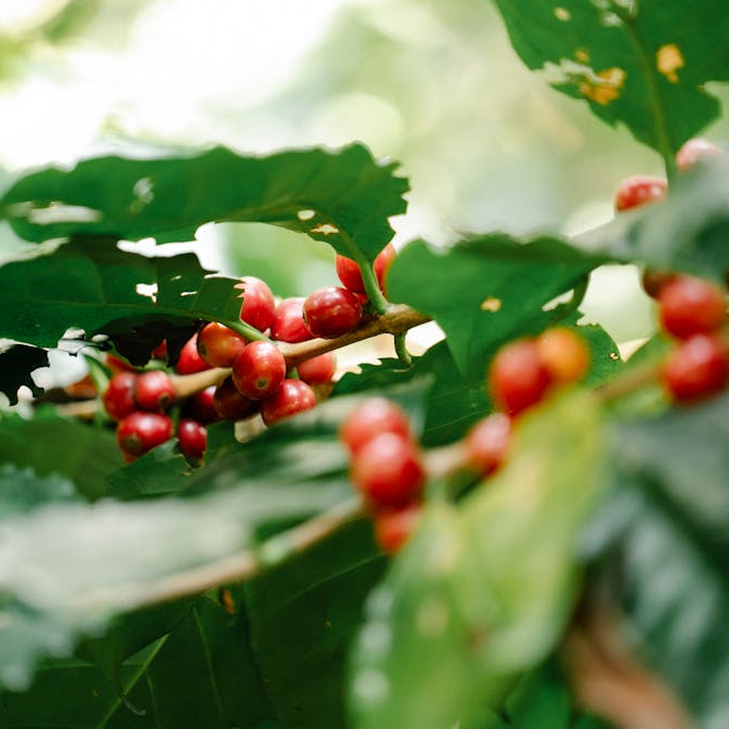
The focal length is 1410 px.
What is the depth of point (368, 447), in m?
0.27
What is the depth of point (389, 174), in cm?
34.6
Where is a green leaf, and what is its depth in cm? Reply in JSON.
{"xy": [212, 196], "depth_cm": 31.3}
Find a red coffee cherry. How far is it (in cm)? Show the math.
Position in the image: (389, 471)
Edge pixels: (364, 443), (414, 501)
Size in the image = sqrt((414 - 364)^2 + (501 - 443)^2) = 77 px
Real size ≈ 1.4 cm
Distance from the camera = focal length * real size / size in the image = 1410 * 1.4 / 77 = 25.6 cm
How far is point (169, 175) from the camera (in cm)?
30.1
